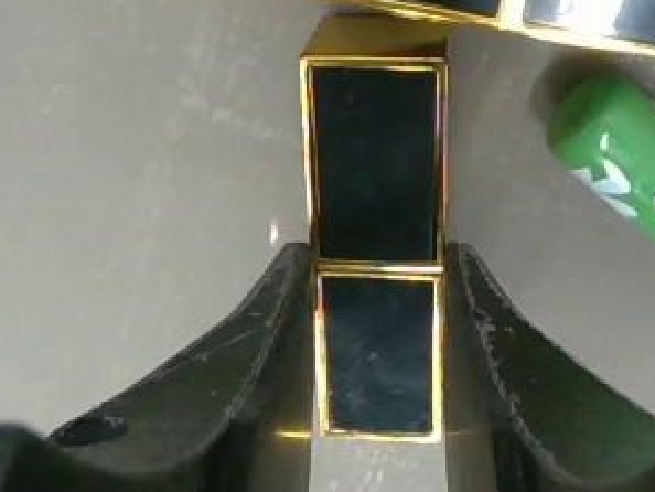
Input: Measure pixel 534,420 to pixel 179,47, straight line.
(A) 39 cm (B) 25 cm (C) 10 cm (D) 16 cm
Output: (C)
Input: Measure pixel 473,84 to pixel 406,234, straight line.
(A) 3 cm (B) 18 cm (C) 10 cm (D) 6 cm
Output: (A)
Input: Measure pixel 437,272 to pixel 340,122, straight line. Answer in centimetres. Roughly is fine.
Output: 3 cm.
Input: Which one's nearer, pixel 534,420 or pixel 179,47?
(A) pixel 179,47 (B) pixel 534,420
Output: (B)
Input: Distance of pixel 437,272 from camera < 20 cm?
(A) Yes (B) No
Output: (A)
